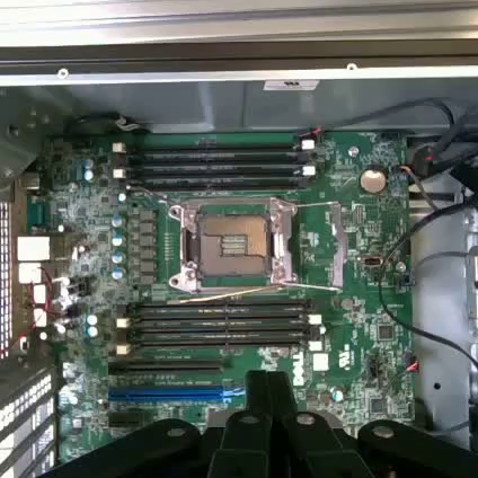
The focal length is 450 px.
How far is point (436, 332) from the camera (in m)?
0.365
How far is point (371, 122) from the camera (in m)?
0.334
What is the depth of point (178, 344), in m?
0.356
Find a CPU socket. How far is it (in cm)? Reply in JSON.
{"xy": [232, 237], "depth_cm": 35.8}
